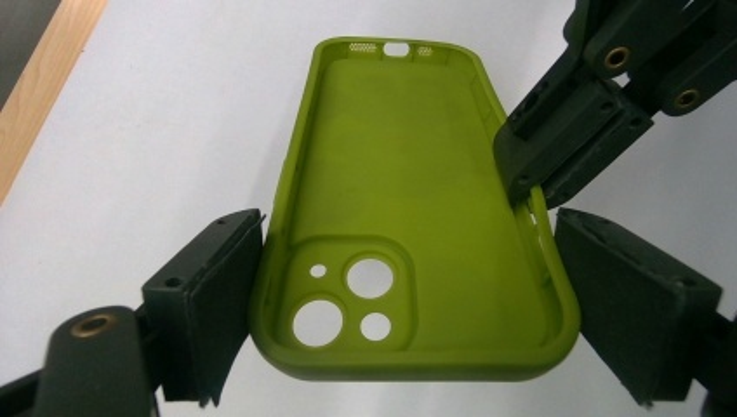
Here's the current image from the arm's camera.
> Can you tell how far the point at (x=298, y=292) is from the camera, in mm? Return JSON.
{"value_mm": 89}
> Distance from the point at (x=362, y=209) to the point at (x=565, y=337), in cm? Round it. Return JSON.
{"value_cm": 6}
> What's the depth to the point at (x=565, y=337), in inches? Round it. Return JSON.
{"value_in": 3}
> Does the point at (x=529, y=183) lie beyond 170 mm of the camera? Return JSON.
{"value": false}
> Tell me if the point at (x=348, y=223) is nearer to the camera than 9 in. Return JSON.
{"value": true}
